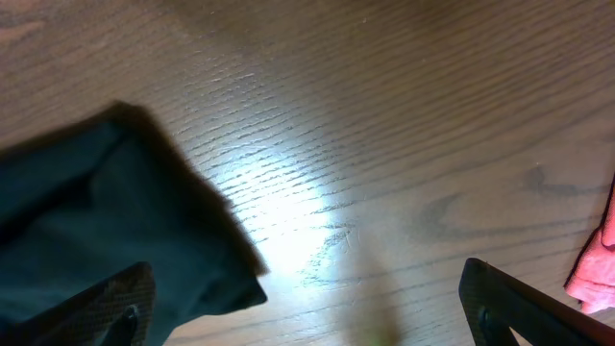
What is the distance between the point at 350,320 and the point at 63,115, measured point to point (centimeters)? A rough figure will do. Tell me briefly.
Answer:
Looks like 24 cm.
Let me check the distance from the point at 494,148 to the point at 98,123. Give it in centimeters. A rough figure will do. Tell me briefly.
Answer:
Looks like 24 cm.
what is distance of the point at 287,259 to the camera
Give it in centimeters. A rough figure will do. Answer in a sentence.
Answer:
The depth is 22 cm.
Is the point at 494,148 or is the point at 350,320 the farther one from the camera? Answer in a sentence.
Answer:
My answer is the point at 350,320.
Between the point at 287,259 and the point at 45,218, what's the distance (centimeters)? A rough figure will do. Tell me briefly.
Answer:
Around 16 cm.
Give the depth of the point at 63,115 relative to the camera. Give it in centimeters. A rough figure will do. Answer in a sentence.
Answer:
It's roughly 18 cm from the lens.
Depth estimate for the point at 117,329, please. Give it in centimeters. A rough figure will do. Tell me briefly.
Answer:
8 cm or so.
